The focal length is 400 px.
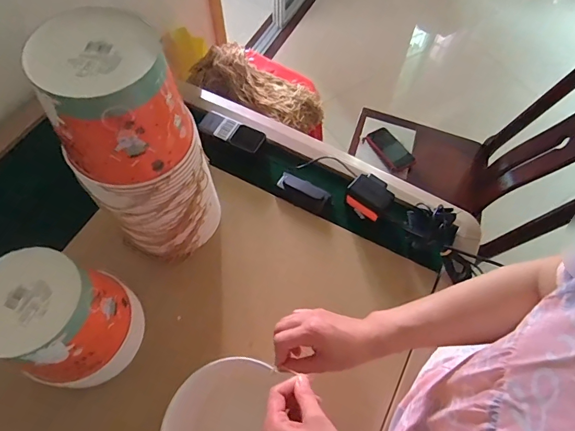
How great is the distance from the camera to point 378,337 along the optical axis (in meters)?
0.447

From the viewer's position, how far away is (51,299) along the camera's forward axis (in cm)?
48.0

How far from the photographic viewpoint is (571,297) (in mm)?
327

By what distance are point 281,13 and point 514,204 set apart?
5.047 ft

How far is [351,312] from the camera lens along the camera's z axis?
2.250 ft

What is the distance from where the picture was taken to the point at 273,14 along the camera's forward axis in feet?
6.924

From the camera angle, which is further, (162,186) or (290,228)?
(290,228)

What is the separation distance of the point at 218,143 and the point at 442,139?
81.0 cm

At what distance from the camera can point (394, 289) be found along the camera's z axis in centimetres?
69.1

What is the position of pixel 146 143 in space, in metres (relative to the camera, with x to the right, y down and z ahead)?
(-0.157, -0.081, 0.453)

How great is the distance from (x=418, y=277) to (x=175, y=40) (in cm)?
101.1

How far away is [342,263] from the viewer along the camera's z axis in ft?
2.351

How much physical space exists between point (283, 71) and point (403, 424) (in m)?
0.938

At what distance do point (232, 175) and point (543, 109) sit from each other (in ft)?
2.853

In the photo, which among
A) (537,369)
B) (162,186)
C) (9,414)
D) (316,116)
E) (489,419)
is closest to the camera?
(537,369)

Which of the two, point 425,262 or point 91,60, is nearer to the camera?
point 91,60

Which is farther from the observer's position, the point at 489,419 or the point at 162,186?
the point at 162,186

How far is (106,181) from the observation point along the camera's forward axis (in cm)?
48.5

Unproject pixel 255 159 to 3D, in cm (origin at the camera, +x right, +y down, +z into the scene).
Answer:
(-6.2, -10.8, 77.4)

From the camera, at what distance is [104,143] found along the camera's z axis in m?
0.438

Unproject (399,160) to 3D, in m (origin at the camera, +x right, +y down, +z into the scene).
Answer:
(0.344, -0.168, 1.198)

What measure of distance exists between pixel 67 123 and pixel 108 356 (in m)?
0.330

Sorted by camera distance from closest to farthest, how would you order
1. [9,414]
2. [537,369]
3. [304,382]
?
[537,369] → [304,382] → [9,414]
